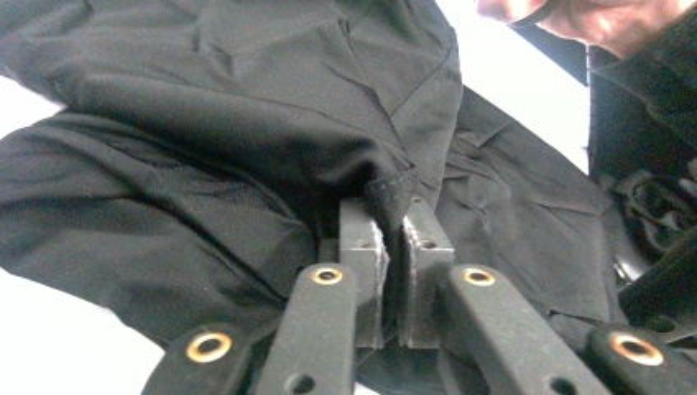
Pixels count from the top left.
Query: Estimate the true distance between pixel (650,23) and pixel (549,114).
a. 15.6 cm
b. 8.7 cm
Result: b.
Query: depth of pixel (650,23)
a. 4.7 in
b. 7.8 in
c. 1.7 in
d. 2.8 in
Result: b.
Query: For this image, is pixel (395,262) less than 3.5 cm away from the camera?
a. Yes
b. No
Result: b.
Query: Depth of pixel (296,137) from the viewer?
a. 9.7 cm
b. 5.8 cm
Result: a.
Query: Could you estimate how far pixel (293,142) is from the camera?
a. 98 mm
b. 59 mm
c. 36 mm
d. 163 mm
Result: a.
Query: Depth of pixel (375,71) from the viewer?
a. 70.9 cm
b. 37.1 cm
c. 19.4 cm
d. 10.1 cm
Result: c.
